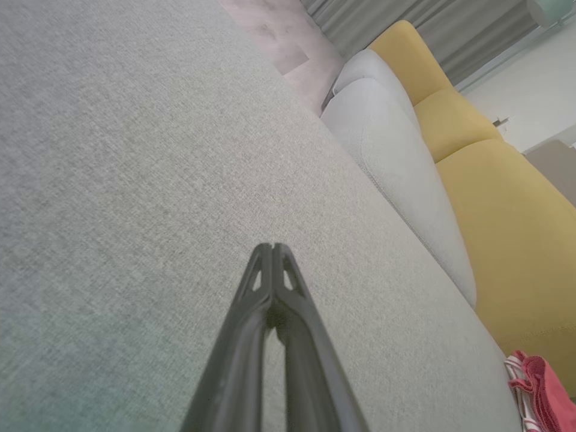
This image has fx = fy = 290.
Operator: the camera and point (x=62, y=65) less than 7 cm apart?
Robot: No
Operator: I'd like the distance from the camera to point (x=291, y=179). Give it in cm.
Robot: The depth is 24.6 cm.
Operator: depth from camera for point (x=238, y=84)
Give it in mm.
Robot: About 265 mm from the camera.
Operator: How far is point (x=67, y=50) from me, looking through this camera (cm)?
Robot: Depth: 15.0 cm.
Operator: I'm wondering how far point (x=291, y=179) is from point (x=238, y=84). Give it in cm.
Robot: Best guess: 10.3 cm.
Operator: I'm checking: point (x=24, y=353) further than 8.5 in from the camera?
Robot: No
